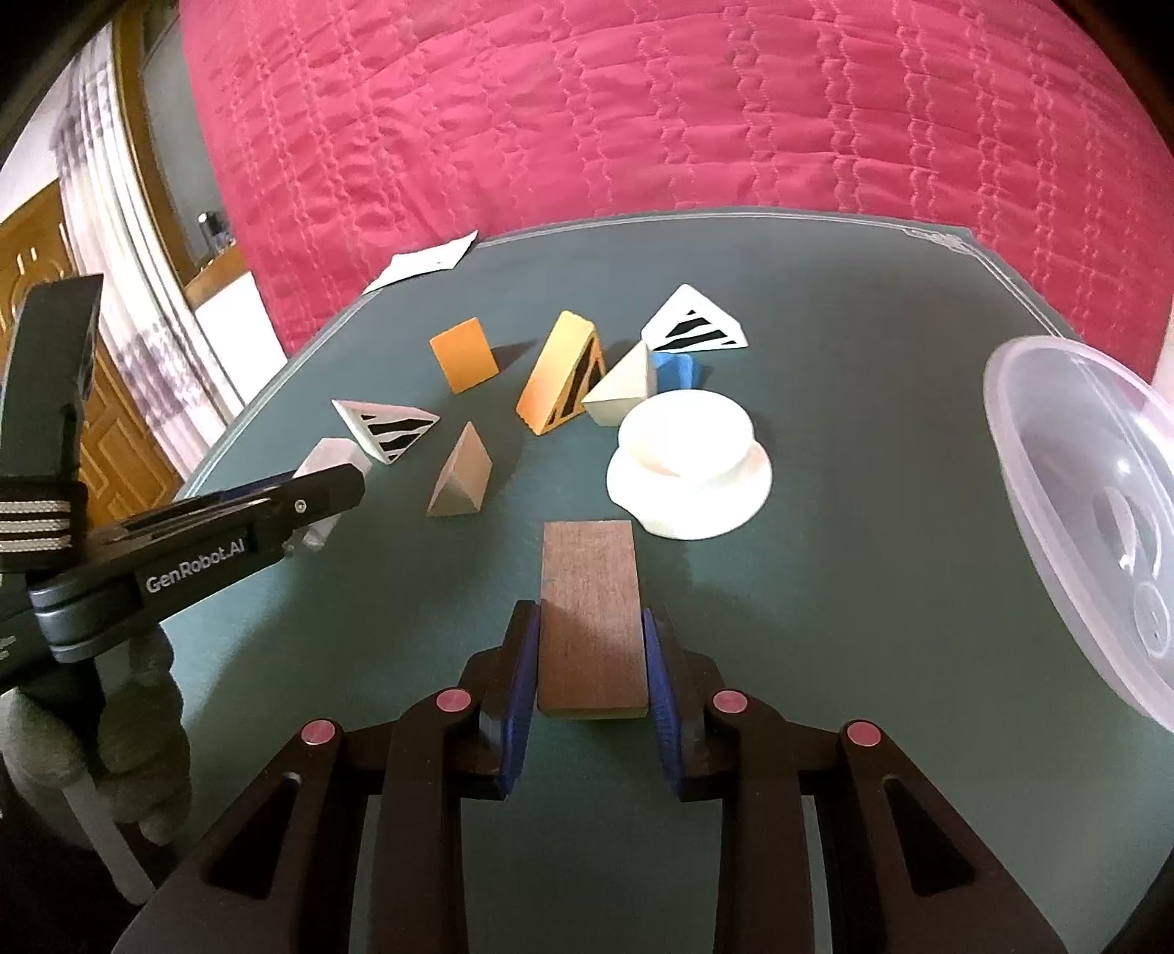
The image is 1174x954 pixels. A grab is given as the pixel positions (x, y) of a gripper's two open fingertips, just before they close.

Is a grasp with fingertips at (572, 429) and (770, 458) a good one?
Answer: Yes

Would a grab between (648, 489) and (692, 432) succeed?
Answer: No

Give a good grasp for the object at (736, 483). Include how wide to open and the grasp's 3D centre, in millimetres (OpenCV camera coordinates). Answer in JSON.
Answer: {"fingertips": [[663, 384], [664, 537]], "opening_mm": 89, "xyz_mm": [31, -20, 182]}

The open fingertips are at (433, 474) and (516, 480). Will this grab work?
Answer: Yes

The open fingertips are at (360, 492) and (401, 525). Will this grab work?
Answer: No

